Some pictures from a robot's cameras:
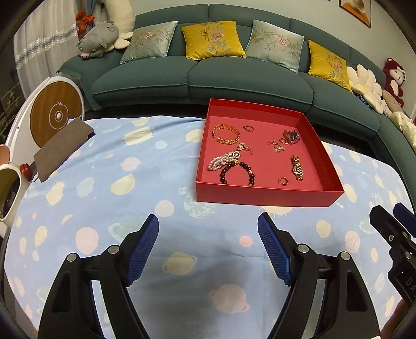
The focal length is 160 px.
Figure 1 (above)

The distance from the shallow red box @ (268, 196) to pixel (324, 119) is 35.7 in.
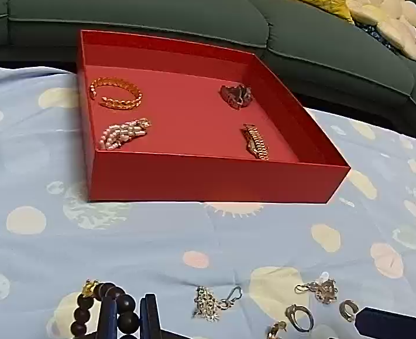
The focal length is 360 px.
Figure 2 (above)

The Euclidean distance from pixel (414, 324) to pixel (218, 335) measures 5.0 in.
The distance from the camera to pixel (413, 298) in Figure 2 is 11.9 in.
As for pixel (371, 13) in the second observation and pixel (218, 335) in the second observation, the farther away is pixel (371, 13) in the second observation.
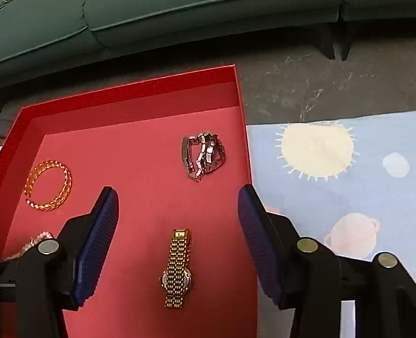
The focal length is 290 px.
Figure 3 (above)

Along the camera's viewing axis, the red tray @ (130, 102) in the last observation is 10.2 in out.
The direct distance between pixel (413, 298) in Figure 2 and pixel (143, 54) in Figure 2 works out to 16.3 in.
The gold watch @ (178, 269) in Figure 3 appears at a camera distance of 7.3 in.
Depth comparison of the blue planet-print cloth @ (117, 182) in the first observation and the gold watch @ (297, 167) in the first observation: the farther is the gold watch.
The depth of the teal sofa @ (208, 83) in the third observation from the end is 28.8 in.
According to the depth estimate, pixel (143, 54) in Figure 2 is 17.4 in from the camera.
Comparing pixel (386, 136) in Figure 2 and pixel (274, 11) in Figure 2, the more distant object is pixel (274, 11) in Figure 2.
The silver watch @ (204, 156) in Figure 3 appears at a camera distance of 8.9 in.
